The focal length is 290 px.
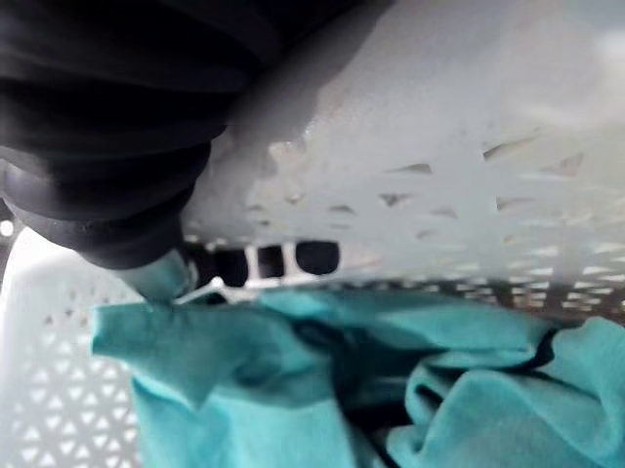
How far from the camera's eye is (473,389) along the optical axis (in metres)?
0.097

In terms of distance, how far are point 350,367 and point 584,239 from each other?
0.095m

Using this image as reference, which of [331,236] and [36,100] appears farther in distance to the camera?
[331,236]

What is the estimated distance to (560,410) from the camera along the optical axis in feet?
0.292

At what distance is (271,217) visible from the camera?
0.087m

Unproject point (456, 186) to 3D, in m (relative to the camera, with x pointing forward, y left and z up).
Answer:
(0.068, -0.035, 0.014)

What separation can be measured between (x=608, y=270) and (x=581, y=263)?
0.014 meters

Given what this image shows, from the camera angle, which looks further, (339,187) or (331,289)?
(331,289)

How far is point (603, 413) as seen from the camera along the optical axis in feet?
0.274

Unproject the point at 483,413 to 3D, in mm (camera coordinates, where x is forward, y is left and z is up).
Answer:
(96, -58, -55)

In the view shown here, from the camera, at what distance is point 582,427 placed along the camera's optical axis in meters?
0.085

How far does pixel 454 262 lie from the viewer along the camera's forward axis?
10.4cm

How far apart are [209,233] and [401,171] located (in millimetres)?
64

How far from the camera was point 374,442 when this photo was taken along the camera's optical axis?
0.387 feet

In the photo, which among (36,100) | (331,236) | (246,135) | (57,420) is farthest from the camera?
(57,420)

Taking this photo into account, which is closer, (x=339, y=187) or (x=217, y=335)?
(x=339, y=187)

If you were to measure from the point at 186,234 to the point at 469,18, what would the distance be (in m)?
0.089

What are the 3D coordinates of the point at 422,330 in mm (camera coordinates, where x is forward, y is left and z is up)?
(115, -46, -33)

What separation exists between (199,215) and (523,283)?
0.127 meters

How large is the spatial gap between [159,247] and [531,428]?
12.3cm

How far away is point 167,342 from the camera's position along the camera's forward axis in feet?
0.341

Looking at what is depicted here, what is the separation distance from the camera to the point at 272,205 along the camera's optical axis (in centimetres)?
8.0

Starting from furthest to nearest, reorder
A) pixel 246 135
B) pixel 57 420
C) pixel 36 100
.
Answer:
pixel 57 420 → pixel 246 135 → pixel 36 100
